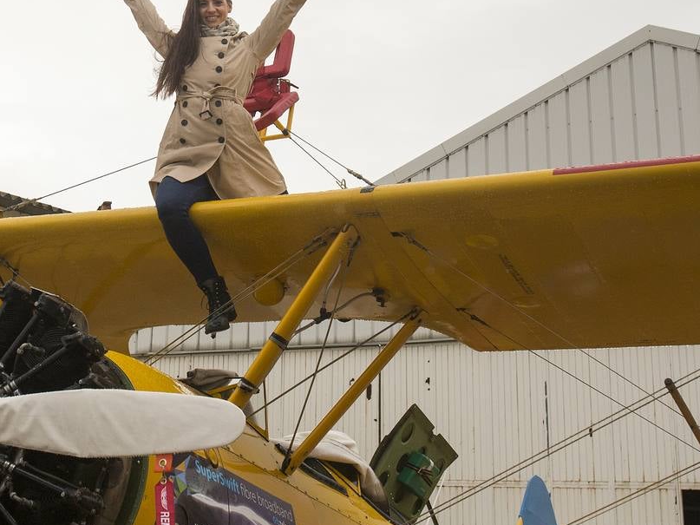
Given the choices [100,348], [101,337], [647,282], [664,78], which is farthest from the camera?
[664,78]

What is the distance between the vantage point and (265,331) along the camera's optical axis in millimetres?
13535

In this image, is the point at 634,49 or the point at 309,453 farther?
the point at 634,49

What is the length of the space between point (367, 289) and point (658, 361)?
6308 millimetres

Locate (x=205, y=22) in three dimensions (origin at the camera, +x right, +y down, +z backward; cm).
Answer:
(-63, -104, -490)

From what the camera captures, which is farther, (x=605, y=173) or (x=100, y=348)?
(x=605, y=173)

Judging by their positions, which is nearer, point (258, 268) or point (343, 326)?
point (258, 268)

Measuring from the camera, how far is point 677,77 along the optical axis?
11.4 meters

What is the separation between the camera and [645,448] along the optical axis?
11059 millimetres

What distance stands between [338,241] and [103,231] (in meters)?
1.05

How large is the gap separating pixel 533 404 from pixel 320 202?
297 inches

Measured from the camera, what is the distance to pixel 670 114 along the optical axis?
1133 centimetres

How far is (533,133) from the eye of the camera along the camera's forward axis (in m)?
12.0

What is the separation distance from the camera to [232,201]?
4.59 m

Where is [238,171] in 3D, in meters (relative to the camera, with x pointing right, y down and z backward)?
(-0.47, -0.38, -4.78)

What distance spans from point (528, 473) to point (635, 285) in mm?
6791

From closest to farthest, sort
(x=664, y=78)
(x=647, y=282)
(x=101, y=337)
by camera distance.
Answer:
(x=647, y=282) < (x=101, y=337) < (x=664, y=78)

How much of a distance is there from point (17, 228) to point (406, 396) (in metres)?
7.96

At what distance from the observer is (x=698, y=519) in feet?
40.5

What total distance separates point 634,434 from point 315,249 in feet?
23.4

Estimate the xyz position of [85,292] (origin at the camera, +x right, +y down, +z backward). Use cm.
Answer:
(-131, 15, -555)

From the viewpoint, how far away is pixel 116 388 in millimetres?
3541

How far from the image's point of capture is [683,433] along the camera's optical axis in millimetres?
11035
